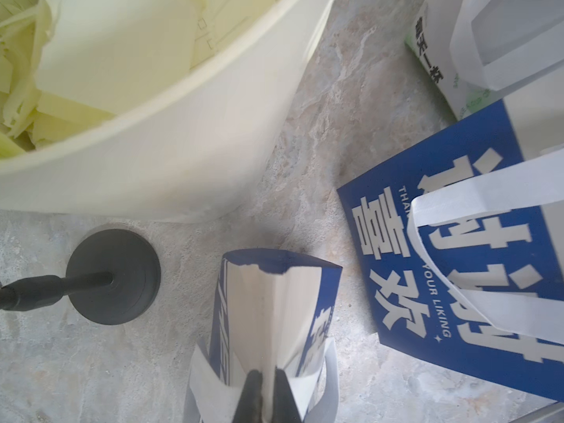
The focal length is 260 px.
sensor-to-pixel (118, 346) distance (mm)	313
camera range to pixel (191, 285) (mm)	331
d(pixel (182, 8), pixel (468, 389)) (mm)	496
depth at pixel (316, 205) (mm)	363
pixel (517, 394) depth value (mm)	365
depth reading for pixel (376, 108) (mm)	387
pixel (182, 8) or pixel (468, 389) nearer camera	pixel (182, 8)
distance from pixel (191, 285) to pixel (517, 394) (mm)	466
